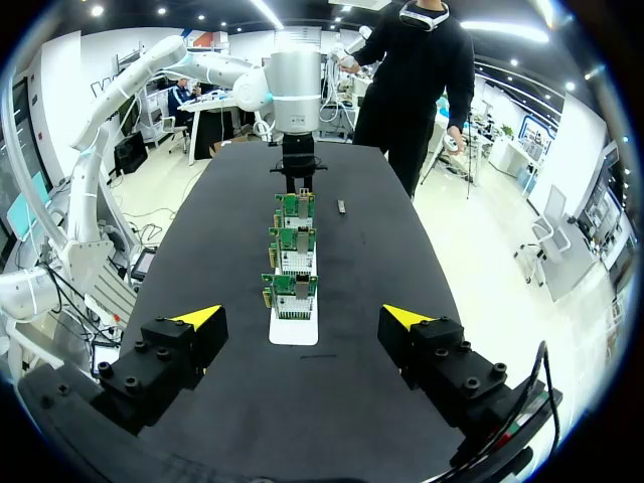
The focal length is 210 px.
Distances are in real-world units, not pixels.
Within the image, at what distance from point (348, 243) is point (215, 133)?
8.018 ft

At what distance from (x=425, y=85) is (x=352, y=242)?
0.808m

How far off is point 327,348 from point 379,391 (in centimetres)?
11.6

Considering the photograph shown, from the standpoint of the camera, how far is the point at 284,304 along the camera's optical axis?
285mm

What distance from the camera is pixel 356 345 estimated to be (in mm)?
312

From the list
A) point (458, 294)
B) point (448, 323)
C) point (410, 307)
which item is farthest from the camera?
point (458, 294)

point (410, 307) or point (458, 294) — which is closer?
point (410, 307)

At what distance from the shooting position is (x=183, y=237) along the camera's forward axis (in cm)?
46.2

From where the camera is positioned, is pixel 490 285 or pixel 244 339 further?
pixel 490 285

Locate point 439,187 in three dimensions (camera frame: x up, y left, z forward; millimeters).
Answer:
(566, -1513, 2139)

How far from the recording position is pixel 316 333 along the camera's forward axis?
326mm

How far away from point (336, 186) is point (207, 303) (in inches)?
18.13

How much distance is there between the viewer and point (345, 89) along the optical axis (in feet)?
15.483

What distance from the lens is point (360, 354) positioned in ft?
0.985

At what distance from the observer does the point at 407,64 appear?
629 mm

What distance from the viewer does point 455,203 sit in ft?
6.368

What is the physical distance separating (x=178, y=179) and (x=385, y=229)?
2361 mm

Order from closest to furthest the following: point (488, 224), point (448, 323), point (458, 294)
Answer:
point (448, 323) → point (458, 294) → point (488, 224)

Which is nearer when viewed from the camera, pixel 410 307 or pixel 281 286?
pixel 281 286

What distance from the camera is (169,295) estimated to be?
0.354 m

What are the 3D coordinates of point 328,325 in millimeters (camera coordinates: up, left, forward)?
(-152, -30, 338)

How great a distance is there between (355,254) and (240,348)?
0.961 feet

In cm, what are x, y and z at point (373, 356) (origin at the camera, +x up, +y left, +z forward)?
(-19.8, -10.3, 29.7)
